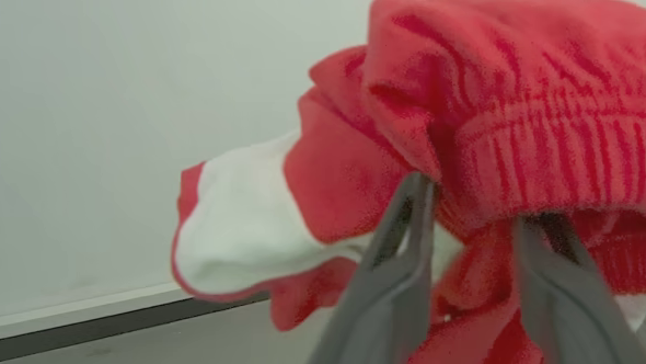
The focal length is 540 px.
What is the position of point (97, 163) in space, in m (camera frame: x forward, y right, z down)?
(0.679, -0.246, -0.022)

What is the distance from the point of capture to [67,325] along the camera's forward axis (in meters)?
0.79

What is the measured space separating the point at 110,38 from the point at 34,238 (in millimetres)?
259

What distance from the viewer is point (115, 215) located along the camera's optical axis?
72.1 cm

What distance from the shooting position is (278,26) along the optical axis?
642mm

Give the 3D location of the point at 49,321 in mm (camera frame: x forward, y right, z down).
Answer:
(774, -332, 173)

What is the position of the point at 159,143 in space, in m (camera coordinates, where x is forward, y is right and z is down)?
(0.686, -0.184, -0.047)

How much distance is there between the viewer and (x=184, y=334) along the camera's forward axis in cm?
85.5

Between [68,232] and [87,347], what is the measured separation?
7.96 inches

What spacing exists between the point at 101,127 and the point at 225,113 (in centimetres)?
12.9

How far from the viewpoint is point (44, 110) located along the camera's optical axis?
0.63 meters

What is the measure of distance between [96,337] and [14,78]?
37.0 centimetres

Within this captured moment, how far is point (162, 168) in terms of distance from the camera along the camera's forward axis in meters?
0.70

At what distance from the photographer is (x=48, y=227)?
708 mm

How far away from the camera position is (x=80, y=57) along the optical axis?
0.61 m

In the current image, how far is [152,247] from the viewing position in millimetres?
761

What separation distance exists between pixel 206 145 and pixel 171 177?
57 millimetres
